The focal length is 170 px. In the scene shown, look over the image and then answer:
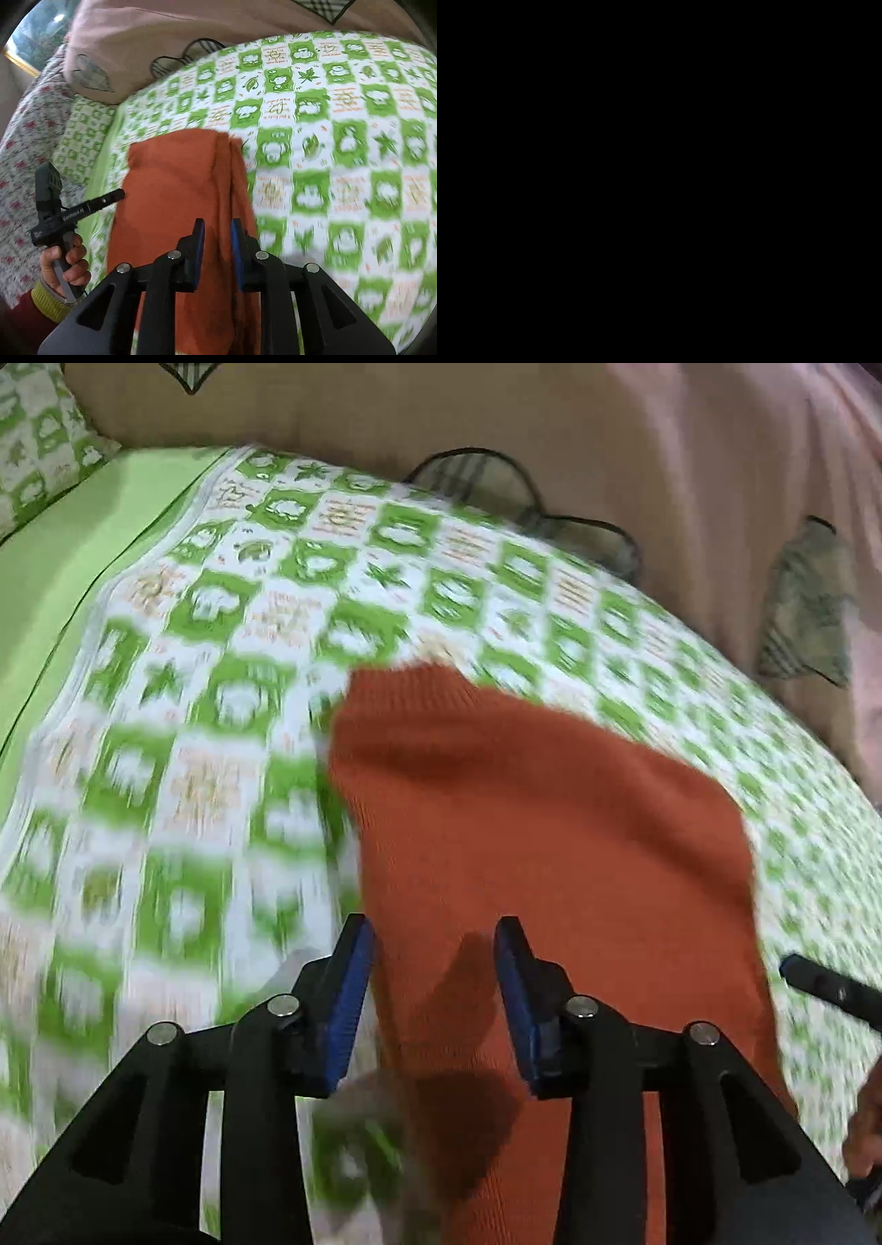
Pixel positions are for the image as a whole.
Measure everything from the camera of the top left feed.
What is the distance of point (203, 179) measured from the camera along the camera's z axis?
163mm

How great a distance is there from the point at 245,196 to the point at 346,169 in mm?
96

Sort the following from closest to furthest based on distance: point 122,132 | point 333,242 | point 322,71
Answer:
point 333,242
point 322,71
point 122,132

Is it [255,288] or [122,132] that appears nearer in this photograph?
[255,288]

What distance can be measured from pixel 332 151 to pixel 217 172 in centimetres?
10.9

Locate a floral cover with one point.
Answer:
(24,153)

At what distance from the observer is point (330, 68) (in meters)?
0.121

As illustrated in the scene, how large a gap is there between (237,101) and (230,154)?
6.9cm

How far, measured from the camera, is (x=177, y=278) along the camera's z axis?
6.6cm

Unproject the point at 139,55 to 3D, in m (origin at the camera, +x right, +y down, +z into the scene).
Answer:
(-0.159, -0.254, 0.245)

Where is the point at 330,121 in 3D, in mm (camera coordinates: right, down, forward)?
(102, -52, 119)

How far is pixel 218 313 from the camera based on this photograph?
10.9 cm

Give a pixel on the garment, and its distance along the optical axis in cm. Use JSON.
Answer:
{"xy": [175, 186], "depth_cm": 17.7}

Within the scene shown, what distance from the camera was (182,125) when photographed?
0.741 feet

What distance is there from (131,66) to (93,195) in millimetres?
366

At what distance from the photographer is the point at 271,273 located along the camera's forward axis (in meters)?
0.065

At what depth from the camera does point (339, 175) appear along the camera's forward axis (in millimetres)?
112

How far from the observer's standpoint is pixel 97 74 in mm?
295

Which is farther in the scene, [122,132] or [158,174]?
[122,132]
